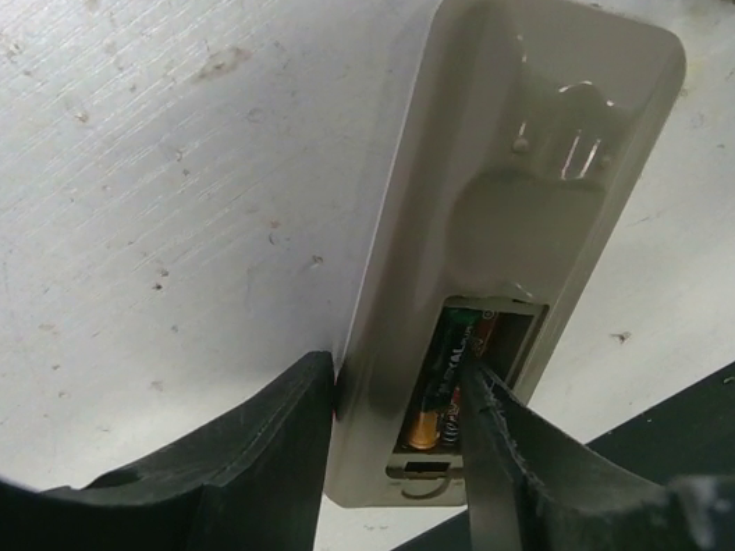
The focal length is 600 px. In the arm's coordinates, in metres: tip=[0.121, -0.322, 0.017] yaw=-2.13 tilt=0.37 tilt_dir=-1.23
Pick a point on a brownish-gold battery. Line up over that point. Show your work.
Brownish-gold battery: pixel (422, 437)
Going straight down, the gripper lands at: (396, 361)
Error right in the image ≈ 0.003 m
Error up in the image ≈ -0.012 m
Image right, in the arm's axes = (cos(yaw), sin(yaw)) = (cos(-2.13), sin(-2.13)) = (-0.531, -0.848)
Image up, in the arm's axes = (-sin(yaw), cos(yaw)) = (0.848, -0.531)
Move = error right · image right + error up · image up = 0.003 · (-0.531, -0.848) + (-0.012) · (0.848, -0.531) = (-0.012, 0.004) m
Target = tip + move = (0.121, -0.322) + (-0.012, 0.004) = (0.109, -0.318) m
Distance to move = √((-0.012)² + 0.004²) = 0.013 m
Lined up before the move (within 0.02 m)? 0.013 < 0.02, so yes
